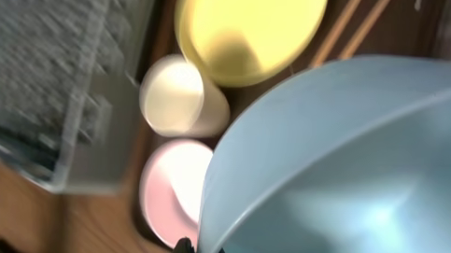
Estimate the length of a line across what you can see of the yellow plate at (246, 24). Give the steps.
Real size ~ 16.7 cm
Edge pixels: (176, 36), (312, 36)
Apparent size = 312 - 176 = 136 px
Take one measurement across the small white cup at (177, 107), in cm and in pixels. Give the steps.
Real size ~ 7.6 cm
Edge pixels: (155, 130), (207, 78)
Apparent size = sqrt((207 - 155)**2 + (130 - 78)**2) = 74 px
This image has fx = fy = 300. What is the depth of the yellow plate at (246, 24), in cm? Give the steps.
Depth = focal length * real size / apparent size = 300 * 16.7 / 136 = 36.8 cm
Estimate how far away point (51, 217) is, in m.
0.539
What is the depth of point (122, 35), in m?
0.395
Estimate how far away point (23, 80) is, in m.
0.586
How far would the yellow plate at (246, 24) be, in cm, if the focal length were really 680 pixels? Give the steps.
Depth = focal length * real size / apparent size = 680 * 16.7 / 136 = 83.5 cm
